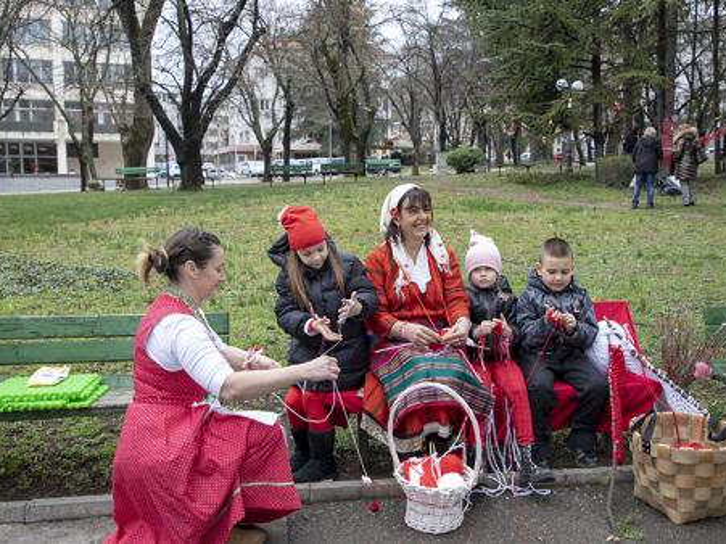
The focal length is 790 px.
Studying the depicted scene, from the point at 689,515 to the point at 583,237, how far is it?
851cm

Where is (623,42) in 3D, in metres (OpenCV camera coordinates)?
(7.39, -6.50, 22.08)

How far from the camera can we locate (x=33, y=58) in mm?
57471

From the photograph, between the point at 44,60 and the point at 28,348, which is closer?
the point at 28,348

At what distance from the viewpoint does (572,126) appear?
21.7 metres

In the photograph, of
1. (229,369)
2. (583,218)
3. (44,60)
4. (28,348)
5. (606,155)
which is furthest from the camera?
(44,60)

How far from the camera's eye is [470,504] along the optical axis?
3978 millimetres

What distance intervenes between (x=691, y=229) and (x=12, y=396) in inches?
443

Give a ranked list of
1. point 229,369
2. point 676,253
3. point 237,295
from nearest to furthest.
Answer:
point 229,369 → point 237,295 → point 676,253

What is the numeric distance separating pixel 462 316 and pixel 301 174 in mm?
28040

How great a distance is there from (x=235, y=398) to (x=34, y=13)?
152ft

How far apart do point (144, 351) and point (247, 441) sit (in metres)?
0.57

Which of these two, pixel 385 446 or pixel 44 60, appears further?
pixel 44 60

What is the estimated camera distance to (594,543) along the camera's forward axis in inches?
142

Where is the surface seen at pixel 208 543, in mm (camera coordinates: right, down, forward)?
(-637, 1120, 3280)

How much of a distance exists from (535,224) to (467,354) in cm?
922

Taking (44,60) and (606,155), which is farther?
(44,60)

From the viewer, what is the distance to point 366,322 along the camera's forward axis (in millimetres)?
4346

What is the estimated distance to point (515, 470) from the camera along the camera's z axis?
166 inches

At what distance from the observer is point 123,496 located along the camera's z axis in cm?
323

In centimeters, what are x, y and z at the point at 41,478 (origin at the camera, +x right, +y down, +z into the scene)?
(-176, 113, 437)

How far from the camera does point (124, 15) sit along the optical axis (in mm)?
22901

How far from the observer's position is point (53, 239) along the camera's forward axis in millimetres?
12782
